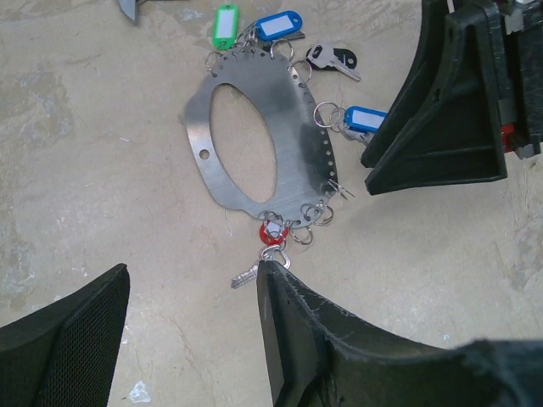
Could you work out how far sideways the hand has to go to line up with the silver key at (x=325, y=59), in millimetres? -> 108 millimetres to the right
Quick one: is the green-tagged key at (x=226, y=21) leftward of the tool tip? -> no
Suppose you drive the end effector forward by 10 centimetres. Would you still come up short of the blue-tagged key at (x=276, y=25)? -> yes
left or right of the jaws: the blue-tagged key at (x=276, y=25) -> right
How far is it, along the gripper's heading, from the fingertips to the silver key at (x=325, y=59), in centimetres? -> 24.4 centimetres
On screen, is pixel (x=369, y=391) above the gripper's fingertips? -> no
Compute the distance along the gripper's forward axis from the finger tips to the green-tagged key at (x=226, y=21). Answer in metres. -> 0.278 metres
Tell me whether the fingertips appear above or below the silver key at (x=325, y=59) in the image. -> below
